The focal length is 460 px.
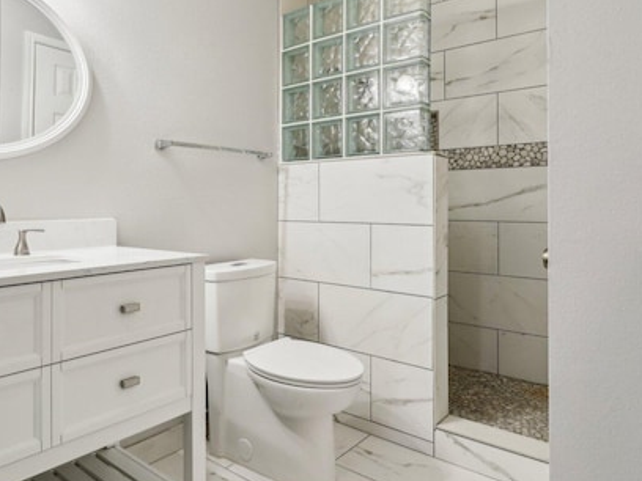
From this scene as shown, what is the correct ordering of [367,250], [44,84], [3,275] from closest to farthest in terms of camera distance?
[3,275], [44,84], [367,250]

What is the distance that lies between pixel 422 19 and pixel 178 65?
1093mm

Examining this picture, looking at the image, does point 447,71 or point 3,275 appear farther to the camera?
point 447,71

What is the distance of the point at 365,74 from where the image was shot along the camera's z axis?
2176mm

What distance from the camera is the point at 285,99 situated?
8.06 feet

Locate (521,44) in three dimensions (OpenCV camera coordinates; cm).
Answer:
(109, -108, 248)

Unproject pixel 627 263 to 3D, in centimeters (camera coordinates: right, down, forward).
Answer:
(35, 2, 55)

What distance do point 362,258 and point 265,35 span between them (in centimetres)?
128

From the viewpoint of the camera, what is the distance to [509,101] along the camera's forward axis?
8.34ft

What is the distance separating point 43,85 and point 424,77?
1517 mm

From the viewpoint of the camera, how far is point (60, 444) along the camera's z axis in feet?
3.57

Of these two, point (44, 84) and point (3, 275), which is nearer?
point (3, 275)

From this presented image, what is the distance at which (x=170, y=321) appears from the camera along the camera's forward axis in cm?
131

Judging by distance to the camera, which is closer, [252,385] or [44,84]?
[44,84]

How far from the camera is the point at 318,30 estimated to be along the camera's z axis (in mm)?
2307

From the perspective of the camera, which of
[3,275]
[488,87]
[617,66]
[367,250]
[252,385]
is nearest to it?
[617,66]

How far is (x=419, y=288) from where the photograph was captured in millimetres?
2016

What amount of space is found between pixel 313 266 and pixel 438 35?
65.1 inches

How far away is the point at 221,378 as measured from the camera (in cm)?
191

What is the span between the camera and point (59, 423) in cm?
108

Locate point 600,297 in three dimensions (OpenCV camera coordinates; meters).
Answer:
(0.33, 0.07, 0.57)

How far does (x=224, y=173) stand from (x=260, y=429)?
3.70ft

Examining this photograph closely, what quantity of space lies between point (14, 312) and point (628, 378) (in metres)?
1.11
